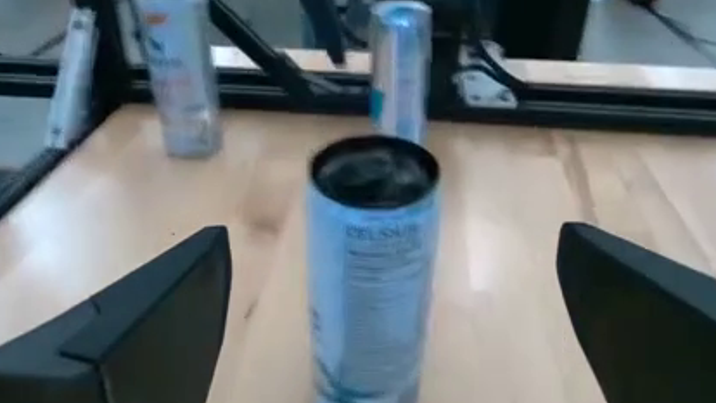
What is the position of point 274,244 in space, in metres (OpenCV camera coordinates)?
(-0.064, 0.032, 0.428)

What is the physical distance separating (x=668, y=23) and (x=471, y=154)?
3209mm

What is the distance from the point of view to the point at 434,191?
21.4cm

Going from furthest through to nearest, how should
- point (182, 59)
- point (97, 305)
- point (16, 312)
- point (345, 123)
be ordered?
point (345, 123)
point (182, 59)
point (16, 312)
point (97, 305)

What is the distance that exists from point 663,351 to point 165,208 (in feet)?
1.422

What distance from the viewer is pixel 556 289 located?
39.4 cm

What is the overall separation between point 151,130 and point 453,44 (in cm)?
32.2

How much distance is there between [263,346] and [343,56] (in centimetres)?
19.6

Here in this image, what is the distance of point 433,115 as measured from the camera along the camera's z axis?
59.0 centimetres

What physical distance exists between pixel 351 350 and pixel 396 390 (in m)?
0.036

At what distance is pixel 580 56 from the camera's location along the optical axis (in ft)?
8.971

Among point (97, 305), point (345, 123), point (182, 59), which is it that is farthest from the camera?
point (345, 123)

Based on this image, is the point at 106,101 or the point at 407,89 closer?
the point at 407,89

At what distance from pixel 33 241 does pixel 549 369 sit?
378 mm

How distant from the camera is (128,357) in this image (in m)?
0.066

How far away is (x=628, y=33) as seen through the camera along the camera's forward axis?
120.05 inches

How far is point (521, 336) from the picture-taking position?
0.361 m

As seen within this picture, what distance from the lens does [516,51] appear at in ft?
8.246

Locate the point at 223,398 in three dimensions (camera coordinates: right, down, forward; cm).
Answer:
(-7.5, 11.0, 32.0)

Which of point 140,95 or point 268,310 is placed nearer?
point 268,310

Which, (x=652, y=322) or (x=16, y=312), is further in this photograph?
(x=16, y=312)

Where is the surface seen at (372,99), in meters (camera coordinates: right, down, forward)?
(0.013, -0.095, 0.517)

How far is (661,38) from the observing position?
9.759 ft
